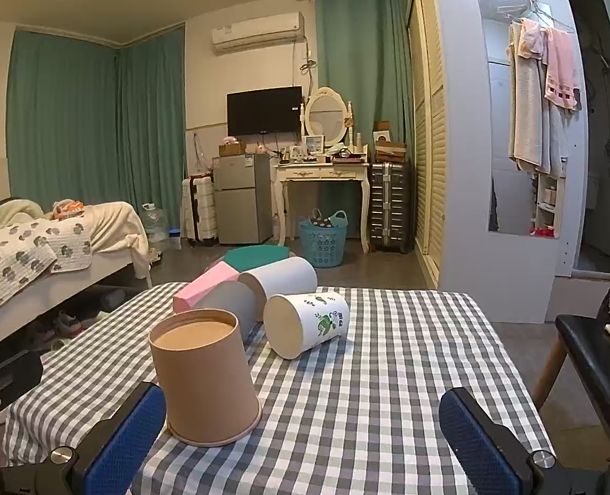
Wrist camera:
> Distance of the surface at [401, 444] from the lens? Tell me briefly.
Along the camera's viewing axis, the surface at [401, 444] is 8.3 inches out.
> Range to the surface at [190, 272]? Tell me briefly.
The depth of the surface at [190, 272] is 89.8 inches.
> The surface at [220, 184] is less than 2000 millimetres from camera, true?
no
